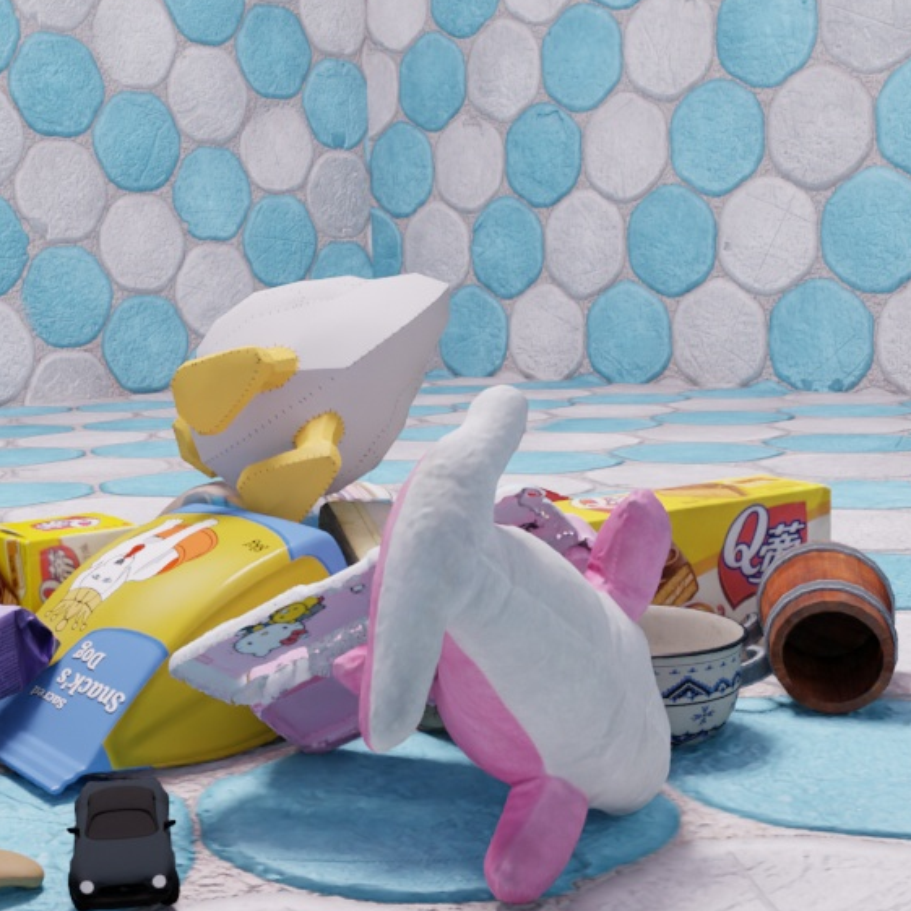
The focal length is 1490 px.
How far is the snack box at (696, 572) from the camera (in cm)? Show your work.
Edge pixels: (548, 496), (831, 496)
Actual span ≈ 18.2 cm
Span in pixels = 831 - 548 = 283 px
Depth = focal length · actual span / span in pixels = 1490 · 18.2 / 283 = 95.8 cm
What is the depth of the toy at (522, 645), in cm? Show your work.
Edge pixels: (506, 387), (506, 903)
Actual span ≈ 22.2 cm
Span in pixels = 903 - 387 = 516 px
Depth = focal length · actual span / span in pixels = 1490 · 22.2 / 516 = 64.1 cm
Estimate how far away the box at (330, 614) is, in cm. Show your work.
Edge pixels: (227, 703), (578, 517)
Actual span ≈ 19.4 cm
Span in pixels = √((578 - 227)² + (703 - 517)²) = 397 px
Depth = focal length · actual span / span in pixels = 1490 · 19.4 / 397 = 72.8 cm
